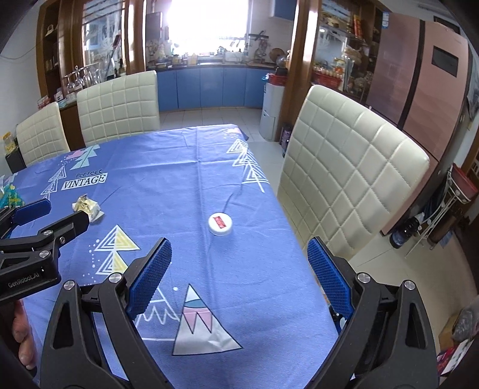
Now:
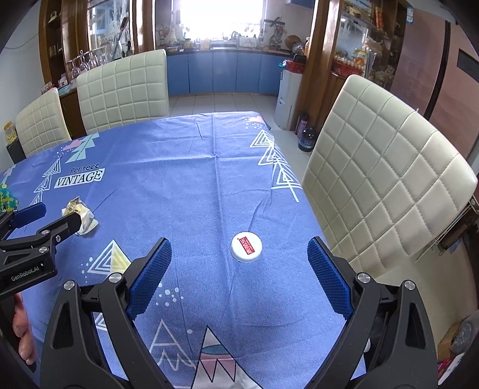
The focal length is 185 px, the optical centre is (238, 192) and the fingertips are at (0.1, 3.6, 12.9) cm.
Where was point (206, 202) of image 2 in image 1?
[190, 194]
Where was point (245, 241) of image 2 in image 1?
[219, 219]
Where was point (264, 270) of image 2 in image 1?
[234, 241]
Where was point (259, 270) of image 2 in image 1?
[230, 241]
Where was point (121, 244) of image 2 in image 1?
[123, 227]
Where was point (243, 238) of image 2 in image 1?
[217, 217]
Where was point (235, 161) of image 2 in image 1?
[214, 164]
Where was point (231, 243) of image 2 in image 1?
[207, 221]
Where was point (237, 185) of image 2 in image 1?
[215, 181]
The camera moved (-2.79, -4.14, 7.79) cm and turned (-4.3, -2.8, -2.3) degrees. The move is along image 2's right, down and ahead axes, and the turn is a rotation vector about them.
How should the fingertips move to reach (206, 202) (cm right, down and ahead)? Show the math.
Match in image 1: (190, 194)
Lens distortion: small
Corrected for the turn = (190, 194) rotated by (4.3, 2.8, 2.3) degrees = (200, 178)
Parallax in y = 178 - 202 = -24 px
Pixels from centre = 178 - 192 = -14 px
Depth = (focal length * move down - pixels from centre * move ahead) / parallax = (185 * (-4.14) - (-14) * 7.79) / (-24) = (-765.9 - (-109.06)) / (-24) = -656.84 / (-24) = 27.4 cm
Right of the camera: about -4.9 cm
Down from the camera: about 1.5 cm
From the fingertips = (right, down, depth) - fingertips = (-4.9, 1.5, 27.4) - (0.1, 3.6, 12.9) = (-5.0, -2.1, 14.5) cm
Between the fingers? no
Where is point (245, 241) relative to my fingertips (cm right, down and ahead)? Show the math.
Match in image 1: (219, 219)
Lens distortion: small
Corrected for the turn = (219, 219) rotated by (4.3, 2.8, 2.3) degrees = (227, 204)
Parallax in y = 204 - 241 = -37 px
Pixels from centre = 204 - 192 = 12 px
Depth = (focal length * move down - pixels from centre * move ahead) / parallax = (185 * (-4.14) - 12 * 7.79) / (-37) = (-765.9 - 93.48) / (-37) = -859.38 / (-37) = 23.2 cm
Right of the camera: about 0.9 cm
Down from the camera: about 6.3 cm
From the fingertips = (right, down, depth) - fingertips = (0.9, 6.3, 23.2) - (0.1, 3.6, 12.9) = (0.8, 2.7, 10.3) cm
Between the fingers? no
